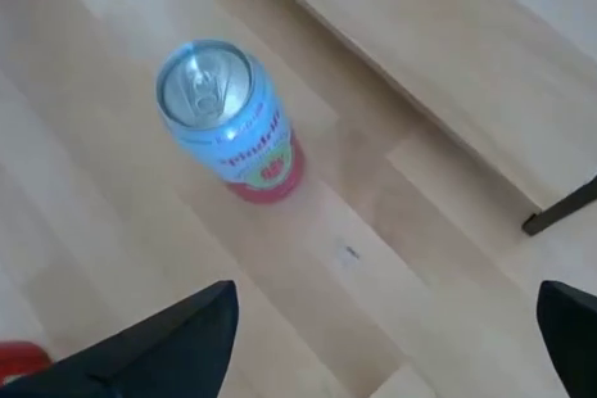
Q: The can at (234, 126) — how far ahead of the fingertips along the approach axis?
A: 13.1 cm
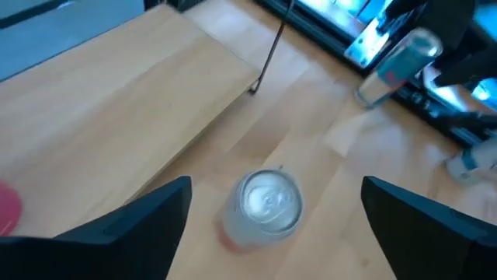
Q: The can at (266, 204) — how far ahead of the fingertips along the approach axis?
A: 7.4 cm
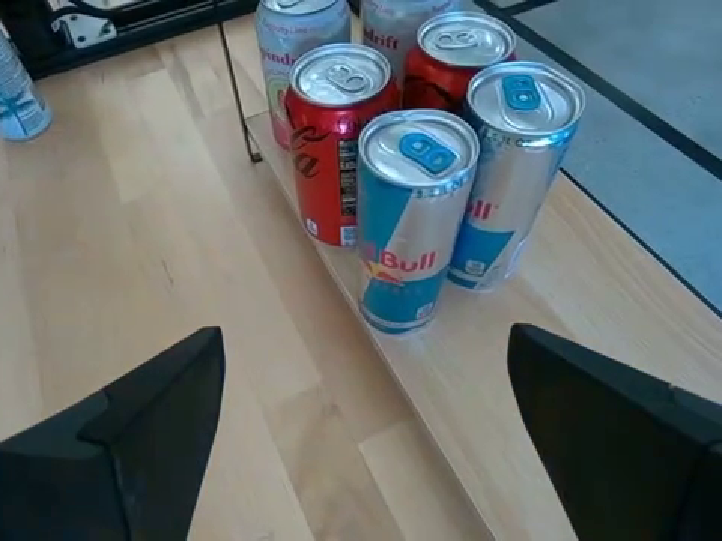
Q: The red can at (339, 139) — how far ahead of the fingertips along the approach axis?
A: 17.4 cm
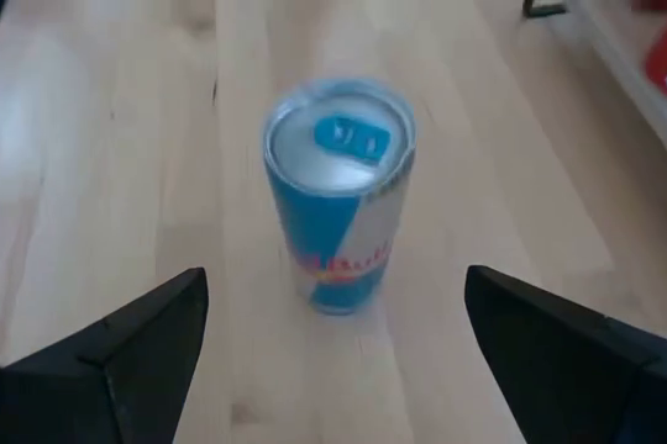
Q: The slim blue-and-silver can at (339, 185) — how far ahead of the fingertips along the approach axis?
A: 3.4 cm
